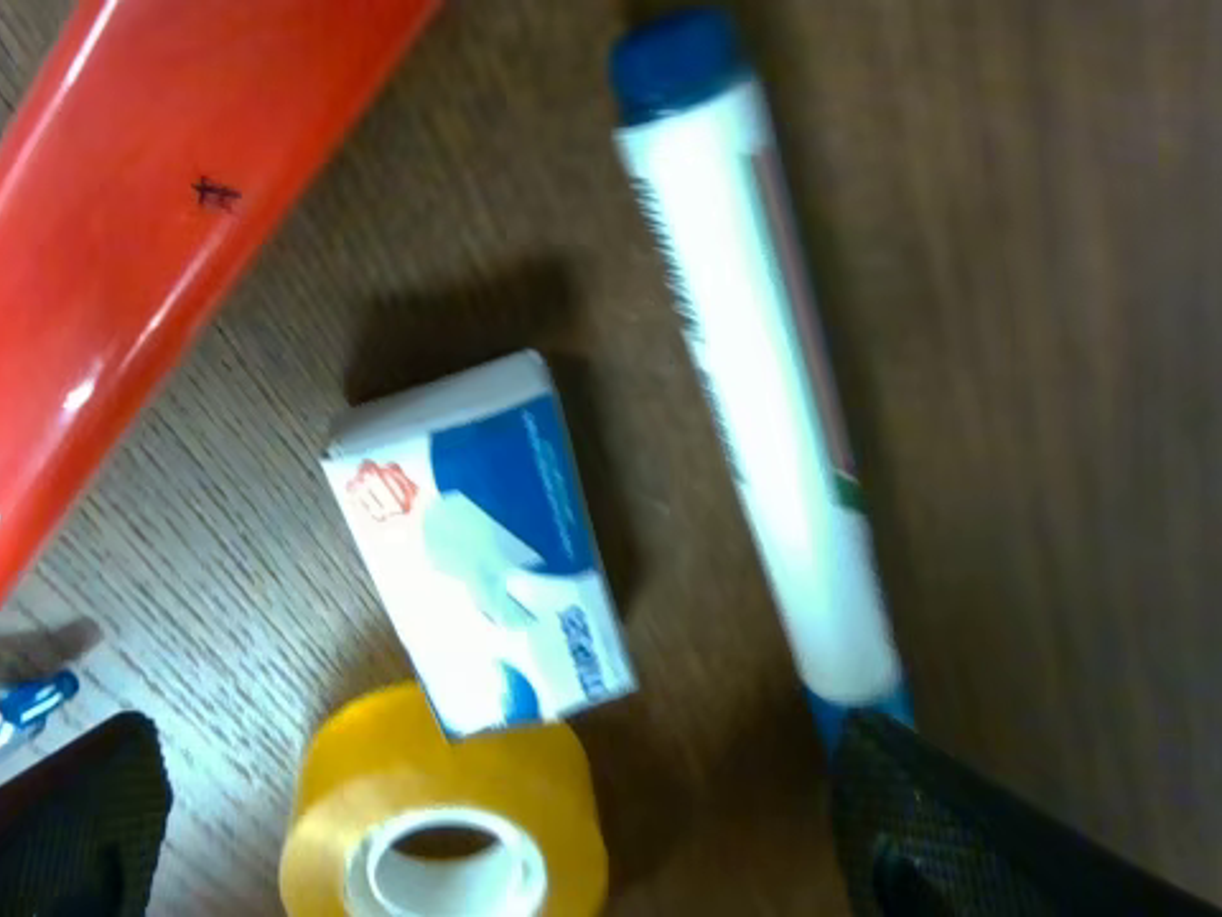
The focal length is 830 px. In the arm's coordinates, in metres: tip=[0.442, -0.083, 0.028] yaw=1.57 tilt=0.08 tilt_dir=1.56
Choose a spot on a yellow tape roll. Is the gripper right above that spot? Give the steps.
Yellow tape roll: at (395, 785)
Spot straight below the gripper: (488, 628)
Gap right in the image ≈ -0.014 m
Gap up in the image ≈ -0.028 m
Image right, in the arm's axes = (cos(yaw), sin(yaw)) = (cos(1.57), sin(1.57)) = (0.001, 1.000)
Image up, in the arm's axes = (-sin(yaw), cos(yaw)) = (-1.000, 0.001)
Move = gap right × image right + gap up × image up = -0.014 × (0.001, 1.000) + (-0.028) × (-1.000, 0.001) = (0.028, -0.014) m
New position = tip + move = (0.442, -0.083) + (0.028, -0.014) = (0.470, -0.097) m
Length of the move = √(0.028² + (-0.014)²) = 0.031 m
Lined up (within 0.02 m)? 0.031 ≥ 0.02, so no
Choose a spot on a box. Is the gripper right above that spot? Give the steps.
Box: at (446, 462)
Spot straight below the gripper: (488, 628)
Gap right in the image ≈ -0.005 m
Gap up in the image ≈ 0.026 m
Image right, in the arm's axes = (cos(yaw), sin(yaw)) = (cos(1.57), sin(1.57)) = (0.001, 1.000)
Image up, in the arm's axes = (-sin(yaw), cos(yaw)) = (-1.000, 0.001)
Move = gap right × image right + gap up × image up = -0.005 × (0.001, 1.000) + 0.026 × (-1.000, 0.001) = (-0.026, -0.005) m
New position = tip + move = (0.442, -0.083) + (-0.026, -0.005) = (0.416, -0.088) m
Length of the move = √((-0.026)² + (-0.005)²) = 0.026 m
Lined up (within 0.02 m)? 0.026 ≥ 0.02, so no
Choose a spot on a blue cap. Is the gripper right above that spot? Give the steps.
Blue cap: at (673, 62)
Spot straight below the gripper: (488, 628)
Gap right in the image ≈ 0.020 m
Gap up in the image ≈ 0.072 m
Image right, in the arm's axes = (cos(yaw), sin(yaw)) = (cos(1.57), sin(1.57)) = (0.001, 1.000)
Image up, in the arm's axes = (-sin(yaw), cos(yaw)) = (-1.000, 0.001)
Move = gap right × image right + gap up × image up = 0.020 × (0.001, 1.000) + 0.072 × (-1.000, 0.001) = (-0.072, 0.020) m
New position = tip + move = (0.442, -0.083) + (-0.072, 0.020) = (0.370, -0.063) m
Length of the move = √((-0.072)² + 0.020²) = 0.075 m
Lined up (within 0.02 m)? 0.075 ≥ 0.02, so no
